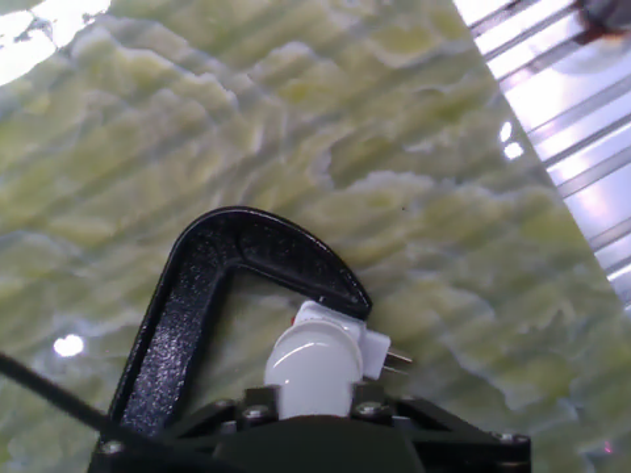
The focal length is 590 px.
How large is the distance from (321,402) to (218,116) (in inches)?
8.15

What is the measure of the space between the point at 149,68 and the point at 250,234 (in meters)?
0.135

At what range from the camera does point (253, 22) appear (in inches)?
15.74

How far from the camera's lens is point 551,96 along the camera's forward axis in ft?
1.251

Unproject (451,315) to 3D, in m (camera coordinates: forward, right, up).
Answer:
(0.390, 0.090, -0.052)

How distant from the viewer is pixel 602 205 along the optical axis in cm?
38.0

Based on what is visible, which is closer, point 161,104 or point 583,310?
point 583,310

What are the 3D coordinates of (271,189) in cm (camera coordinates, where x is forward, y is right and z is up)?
(40.1, -3.0, 3.2)

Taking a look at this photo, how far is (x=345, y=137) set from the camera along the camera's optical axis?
0.395m

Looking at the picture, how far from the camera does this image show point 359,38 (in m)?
0.392

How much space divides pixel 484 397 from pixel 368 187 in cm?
15.8

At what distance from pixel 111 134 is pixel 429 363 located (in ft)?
0.874

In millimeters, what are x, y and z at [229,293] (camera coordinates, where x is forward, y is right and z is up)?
(407, -59, -39)

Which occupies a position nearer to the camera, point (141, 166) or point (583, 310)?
point (583, 310)

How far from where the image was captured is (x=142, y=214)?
0.411 m

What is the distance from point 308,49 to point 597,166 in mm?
203

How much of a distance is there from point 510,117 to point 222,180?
19.5cm

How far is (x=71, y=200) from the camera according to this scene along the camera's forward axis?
0.416 m

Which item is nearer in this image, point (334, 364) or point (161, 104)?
point (334, 364)

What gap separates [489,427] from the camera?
1.277 feet

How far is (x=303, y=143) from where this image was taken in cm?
39.8
